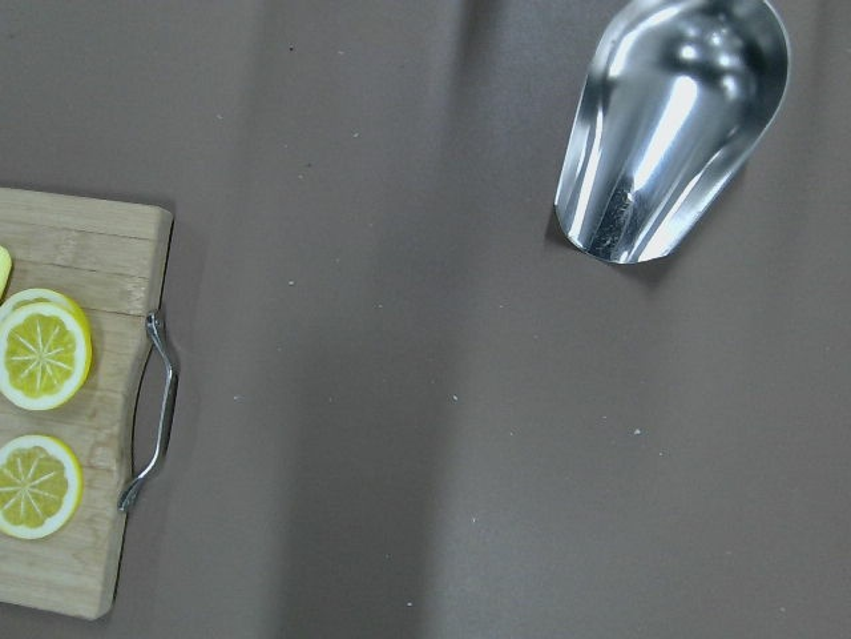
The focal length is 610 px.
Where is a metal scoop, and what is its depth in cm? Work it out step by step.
Pixel: (686, 80)
Edges: (581, 101), (751, 149)
Apparent size = √((751 - 581)² + (149 - 101)²) = 177 px
Real size ≈ 9.1 cm
Distance from the camera = focal length × real size / apparent size = 610 × 9.1 / 177 = 31.4 cm
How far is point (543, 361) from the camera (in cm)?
35.1
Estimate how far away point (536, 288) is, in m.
0.354
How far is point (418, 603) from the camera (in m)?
0.349
